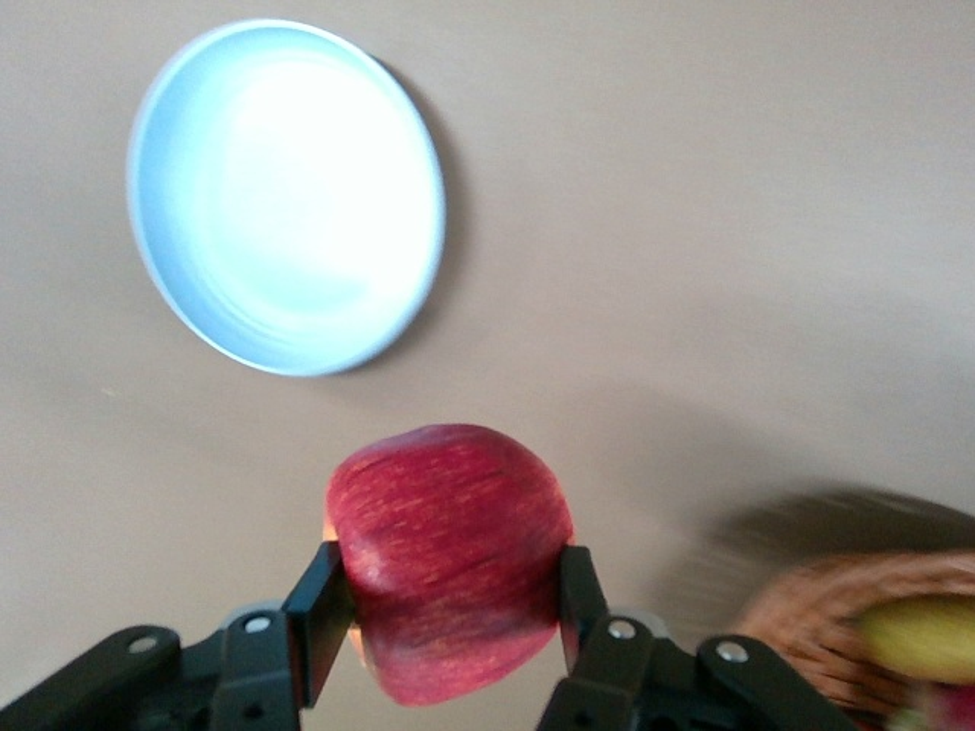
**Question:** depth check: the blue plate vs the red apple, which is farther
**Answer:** the blue plate

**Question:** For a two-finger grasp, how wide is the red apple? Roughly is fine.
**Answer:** 0.06 metres

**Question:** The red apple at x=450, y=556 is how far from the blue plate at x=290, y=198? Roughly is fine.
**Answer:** 0.29 metres

